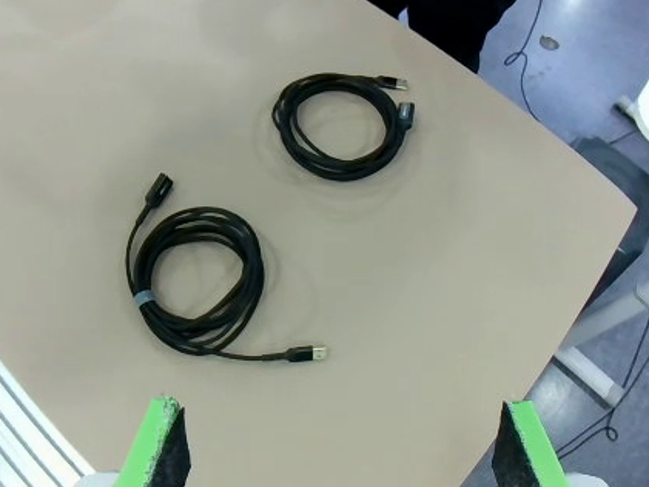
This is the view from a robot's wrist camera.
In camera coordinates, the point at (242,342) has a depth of 49.9 centimetres.
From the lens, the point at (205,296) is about 51.2 centimetres away.
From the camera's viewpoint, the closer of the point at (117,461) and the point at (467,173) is the point at (117,461).
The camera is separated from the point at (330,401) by 48.5 centimetres.
